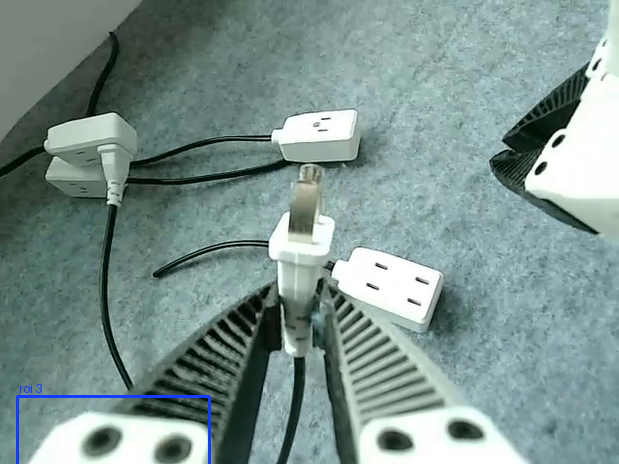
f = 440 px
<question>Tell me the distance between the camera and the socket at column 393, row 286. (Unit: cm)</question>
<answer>Seen from the camera, the socket at column 393, row 286 lies at a depth of 22.0 centimetres.</answer>
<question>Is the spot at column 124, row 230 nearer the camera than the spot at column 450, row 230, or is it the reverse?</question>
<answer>In the comparison between the spot at column 124, row 230 and the spot at column 450, row 230, the closer to the camera is the spot at column 450, row 230.</answer>
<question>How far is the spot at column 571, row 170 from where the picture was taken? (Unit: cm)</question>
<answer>From the viewpoint of this photo, the spot at column 571, row 170 is 12.9 centimetres away.</answer>
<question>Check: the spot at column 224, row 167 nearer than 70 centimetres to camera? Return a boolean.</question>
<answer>True</answer>
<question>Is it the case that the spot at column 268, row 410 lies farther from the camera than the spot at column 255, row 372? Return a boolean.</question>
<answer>True</answer>
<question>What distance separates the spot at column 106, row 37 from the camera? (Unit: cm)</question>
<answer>The distance from the camera to the spot at column 106, row 37 comes out to 42.8 centimetres.</answer>
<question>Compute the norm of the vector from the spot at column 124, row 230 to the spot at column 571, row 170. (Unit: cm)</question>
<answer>The direct distance between the spot at column 124, row 230 and the spot at column 571, row 170 works out to 27.7 centimetres.</answer>
